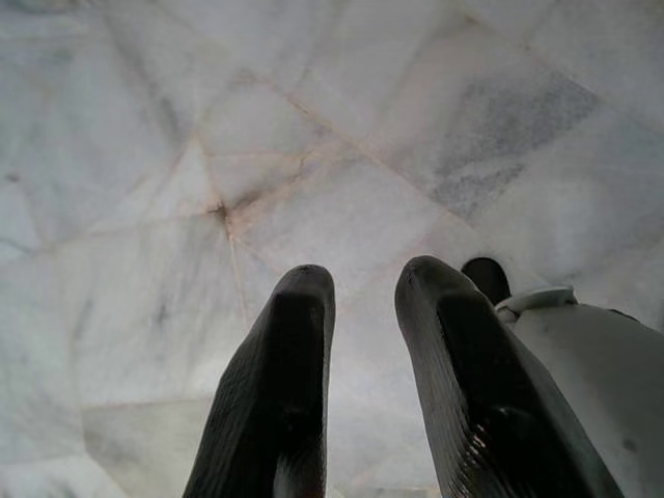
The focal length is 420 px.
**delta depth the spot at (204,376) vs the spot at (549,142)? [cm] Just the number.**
13.5

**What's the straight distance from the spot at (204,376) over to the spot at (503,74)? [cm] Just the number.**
69.1

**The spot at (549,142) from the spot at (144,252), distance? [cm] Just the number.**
69.9

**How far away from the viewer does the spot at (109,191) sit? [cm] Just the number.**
81.4

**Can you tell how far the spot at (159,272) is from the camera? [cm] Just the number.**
77.9

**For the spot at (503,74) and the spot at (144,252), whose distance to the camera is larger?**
spot at (144,252)

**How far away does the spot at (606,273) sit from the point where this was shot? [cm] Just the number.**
60.9

